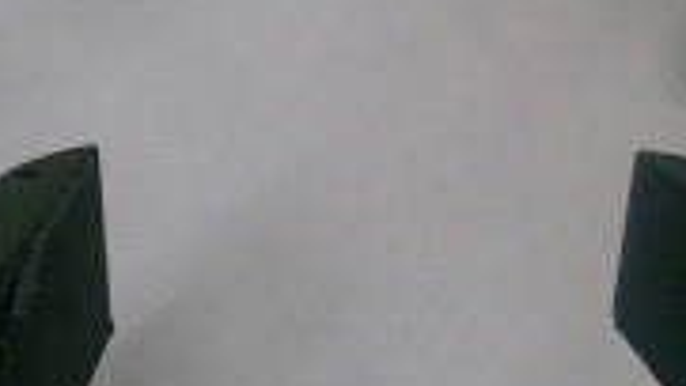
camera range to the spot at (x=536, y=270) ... 17.9 cm
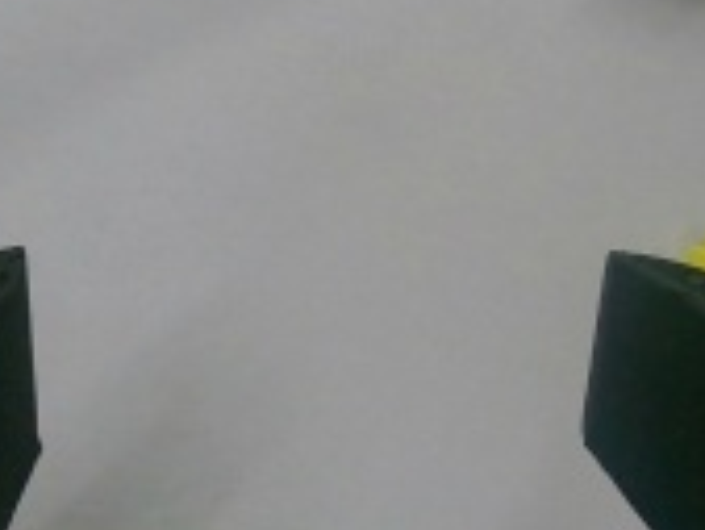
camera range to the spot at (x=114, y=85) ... 19.4 cm
